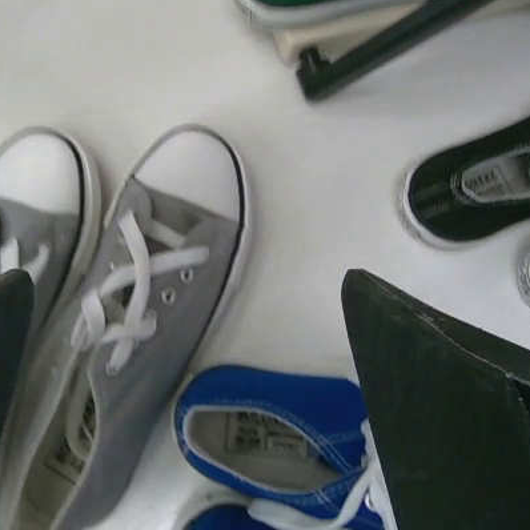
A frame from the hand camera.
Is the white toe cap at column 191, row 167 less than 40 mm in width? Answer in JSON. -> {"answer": false}
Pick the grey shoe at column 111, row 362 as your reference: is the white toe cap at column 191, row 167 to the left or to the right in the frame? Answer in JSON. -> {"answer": "right"}
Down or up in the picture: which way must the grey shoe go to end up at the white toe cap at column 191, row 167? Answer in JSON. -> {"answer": "up"}
